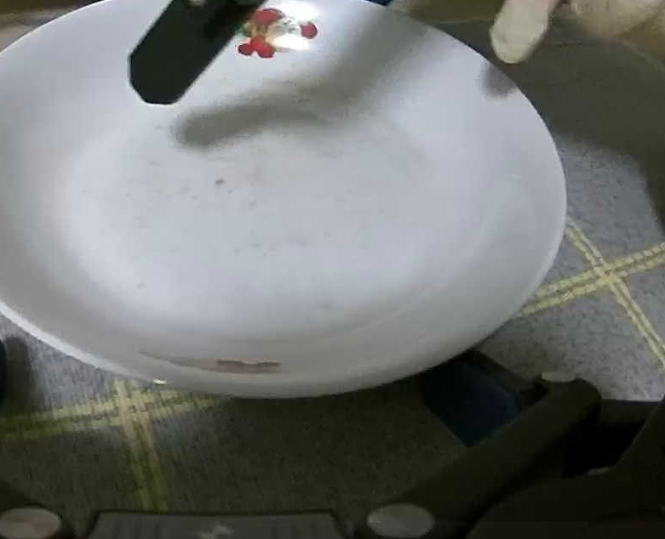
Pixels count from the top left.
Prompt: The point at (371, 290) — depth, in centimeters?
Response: 17.3 cm.

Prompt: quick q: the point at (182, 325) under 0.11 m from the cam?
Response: No.

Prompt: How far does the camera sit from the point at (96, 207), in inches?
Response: 6.9 in.

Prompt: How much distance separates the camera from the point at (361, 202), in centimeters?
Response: 19.5 cm.

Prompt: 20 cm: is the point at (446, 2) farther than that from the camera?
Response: Yes.

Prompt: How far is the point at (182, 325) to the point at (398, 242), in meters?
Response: 0.068 m.

